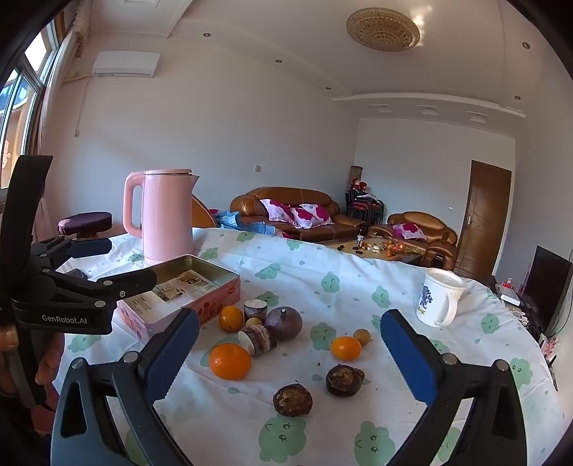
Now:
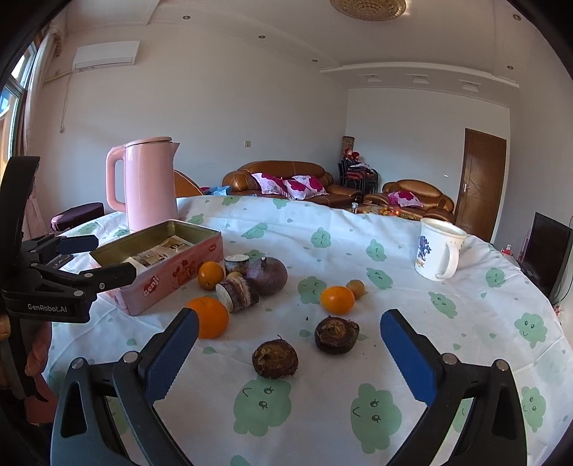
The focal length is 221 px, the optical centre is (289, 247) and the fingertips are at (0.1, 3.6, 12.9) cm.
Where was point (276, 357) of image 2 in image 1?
[295, 400]
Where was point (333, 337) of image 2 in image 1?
[342, 383]
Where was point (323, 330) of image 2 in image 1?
[334, 377]
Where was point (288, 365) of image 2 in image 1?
[305, 407]
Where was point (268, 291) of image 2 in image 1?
[284, 338]
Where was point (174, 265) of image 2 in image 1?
[197, 307]
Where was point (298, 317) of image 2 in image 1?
[311, 362]
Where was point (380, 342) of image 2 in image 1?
[380, 385]
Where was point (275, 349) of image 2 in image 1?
[294, 393]
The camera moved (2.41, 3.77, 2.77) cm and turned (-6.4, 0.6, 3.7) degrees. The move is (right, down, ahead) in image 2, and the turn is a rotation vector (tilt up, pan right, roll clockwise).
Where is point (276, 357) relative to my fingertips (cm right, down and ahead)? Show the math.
In image 1: (295, 400)
Lens distortion: too large to triangulate
Estimated depth ≈ 16.7 cm
Right of the camera ≈ -1.0 cm
Down from the camera ≈ 9.2 cm
From the fingertips = (right, down, depth) - fingertips = (-1.0, 9.2, 16.7) - (0.1, 3.6, 12.9) = (-1.1, 5.6, 3.8) cm
Between the fingers? no
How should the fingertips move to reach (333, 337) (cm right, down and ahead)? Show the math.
In image 1: (342, 383)
Lens distortion: too large to triangulate
Estimated depth ≈ 18.9 cm
Right of the camera ≈ 4.1 cm
Down from the camera ≈ 8.4 cm
From the fingertips = (right, down, depth) - fingertips = (4.1, 8.4, 18.9) - (0.1, 3.6, 12.9) = (4.0, 4.8, 6.0) cm
Between the fingers? no
